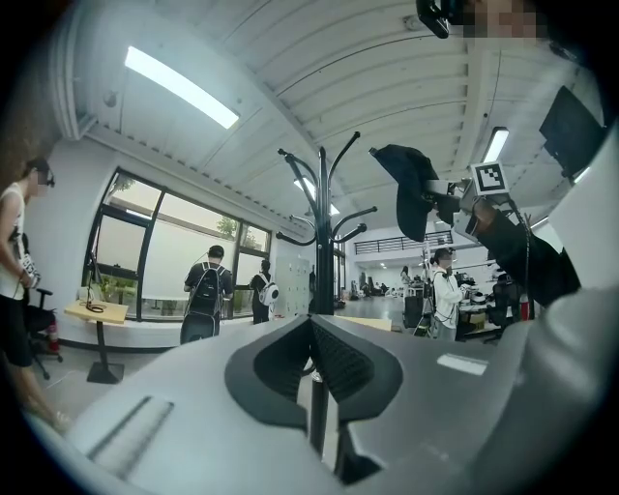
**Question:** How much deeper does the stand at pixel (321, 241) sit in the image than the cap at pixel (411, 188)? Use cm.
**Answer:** 13 centimeters

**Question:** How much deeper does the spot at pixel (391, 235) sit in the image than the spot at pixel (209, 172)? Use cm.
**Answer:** 257 centimeters

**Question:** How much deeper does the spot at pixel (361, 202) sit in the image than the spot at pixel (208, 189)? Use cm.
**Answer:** 77 centimeters

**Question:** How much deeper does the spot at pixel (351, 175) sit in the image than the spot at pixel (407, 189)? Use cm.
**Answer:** 188 centimeters

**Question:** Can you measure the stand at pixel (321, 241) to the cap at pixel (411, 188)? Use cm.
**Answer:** 27 centimeters

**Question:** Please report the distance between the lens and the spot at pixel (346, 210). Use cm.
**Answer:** 310 centimeters

